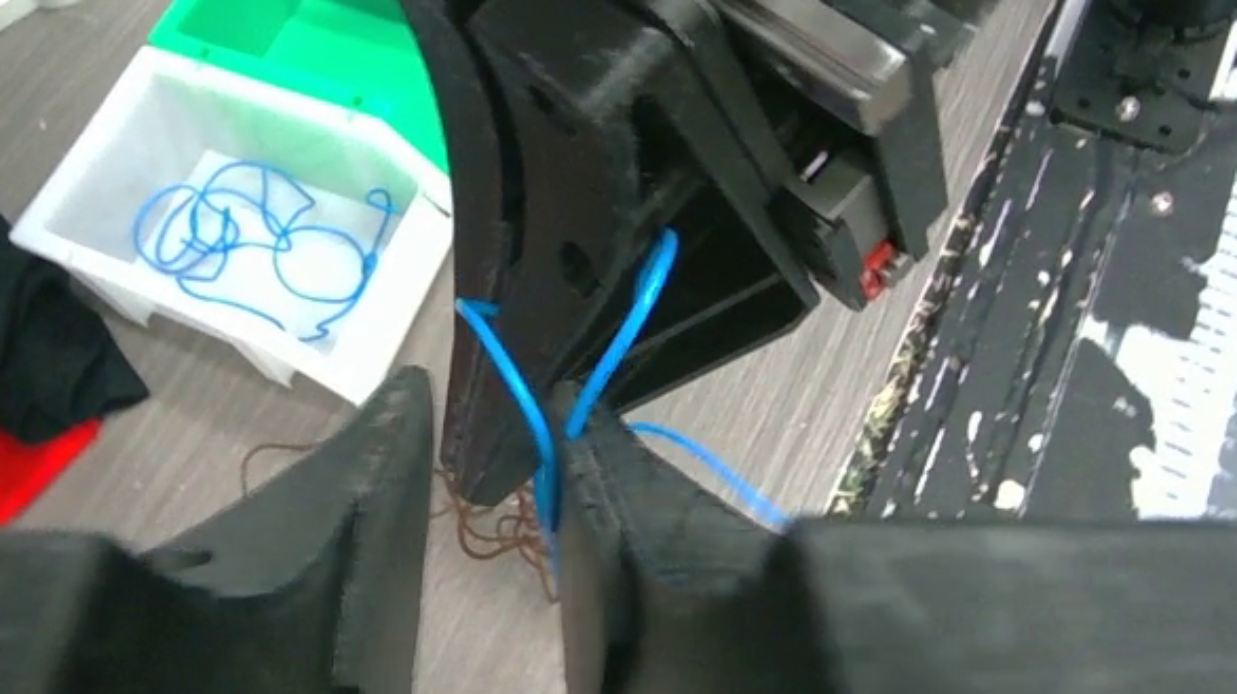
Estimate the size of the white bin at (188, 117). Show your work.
Actual size ≈ 18.6 cm
Edges: (77, 145), (427, 292)
Apparent size = √((427 - 77)² + (292 - 145)²) = 380 px
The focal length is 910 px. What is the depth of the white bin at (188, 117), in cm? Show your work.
Distance from the camera = focal length × actual size / apparent size = 910 × 18.6 / 380 = 44.5 cm
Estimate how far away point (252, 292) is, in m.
0.48
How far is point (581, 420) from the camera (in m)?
0.12
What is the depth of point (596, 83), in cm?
9.7
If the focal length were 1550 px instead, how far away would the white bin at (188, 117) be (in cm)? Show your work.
Distance from the camera = focal length × actual size / apparent size = 1550 × 18.6 / 380 = 75.9 cm
